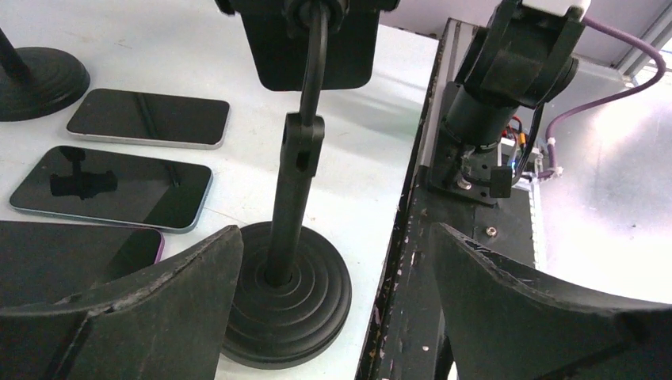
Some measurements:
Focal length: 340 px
Distance, pixel 256,164 to pixel 447,239? Use metres. Format: JSON Answer: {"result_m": 0.25}
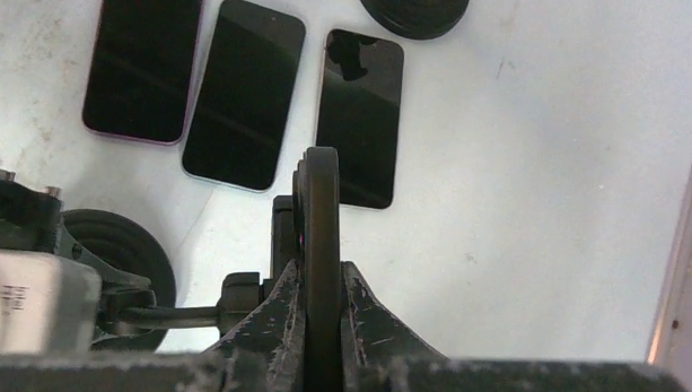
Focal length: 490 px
Distance, pixel 505,151 to pixel 211,118? Use metres. Format: JSON Answer: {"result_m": 0.26}
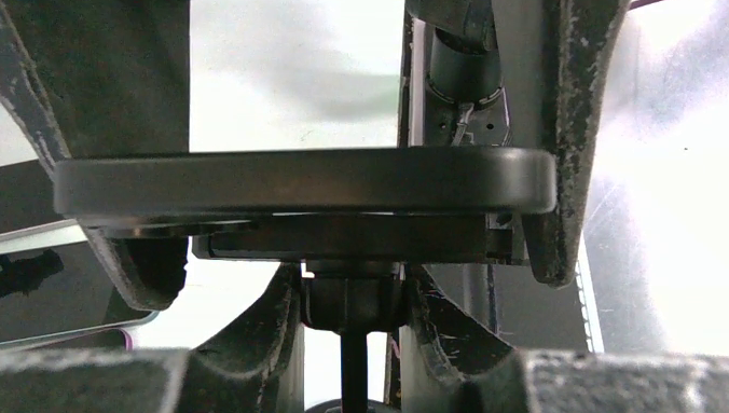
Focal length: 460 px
Distance, pixel 712,349 to pixel 511,256? Use metres. Format: JSON Answer: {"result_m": 0.29}
